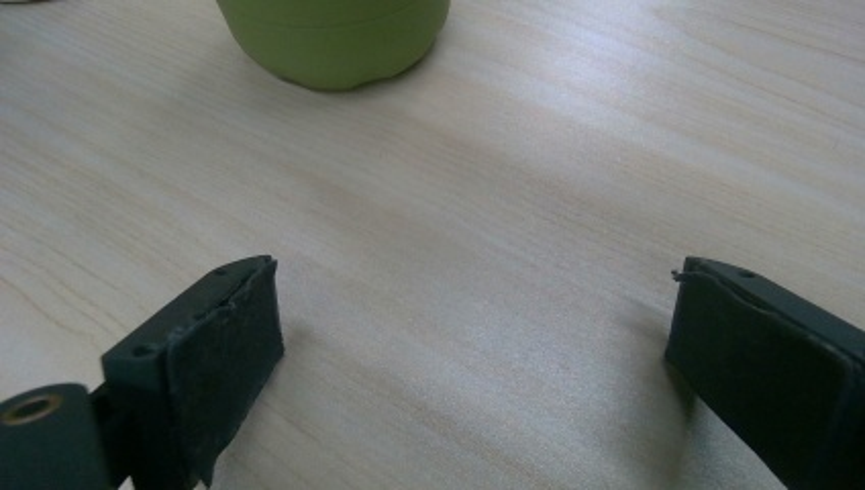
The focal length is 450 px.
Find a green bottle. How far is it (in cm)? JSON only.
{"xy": [333, 39], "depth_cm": 11.8}
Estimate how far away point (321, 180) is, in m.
0.124
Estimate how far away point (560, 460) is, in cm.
9.1
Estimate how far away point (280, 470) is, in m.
0.090
